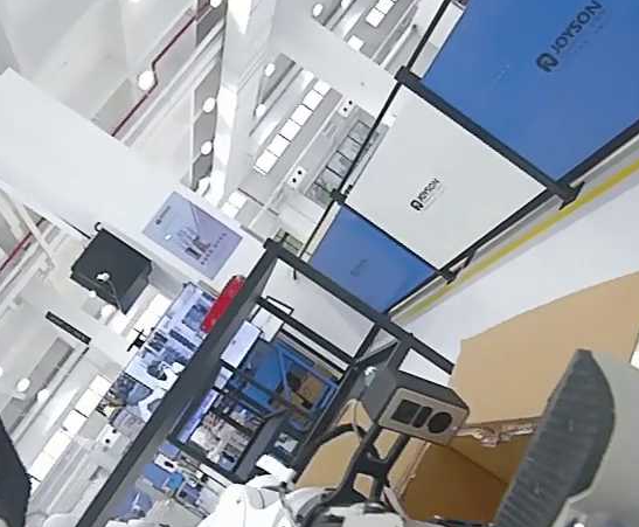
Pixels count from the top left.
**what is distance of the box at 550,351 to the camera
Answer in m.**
The box at 550,351 sits about 0.475 m away.

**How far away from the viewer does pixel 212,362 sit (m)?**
It's roughly 1.145 m from the lens.

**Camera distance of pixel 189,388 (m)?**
Around 1.085 m.

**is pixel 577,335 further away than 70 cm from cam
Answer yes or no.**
No

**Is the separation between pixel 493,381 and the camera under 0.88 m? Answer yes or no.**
Yes

